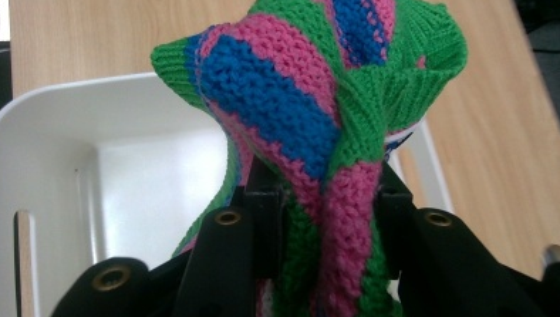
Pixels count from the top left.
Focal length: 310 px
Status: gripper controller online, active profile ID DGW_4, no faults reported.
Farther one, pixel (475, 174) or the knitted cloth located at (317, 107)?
pixel (475, 174)
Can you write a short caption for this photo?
A black gripper holds a colorful striped knit item above a white bin.
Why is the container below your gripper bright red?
The container isn't red; it is white.
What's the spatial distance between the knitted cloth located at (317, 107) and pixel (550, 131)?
approximately 0.496 m
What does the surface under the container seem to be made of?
It seems to be made of wood, or something with a wood-grain finish.
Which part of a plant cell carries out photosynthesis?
The chloroplast
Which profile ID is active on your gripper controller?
The active profile ID is DGW_4.
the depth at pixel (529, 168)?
approximately 0.392 m
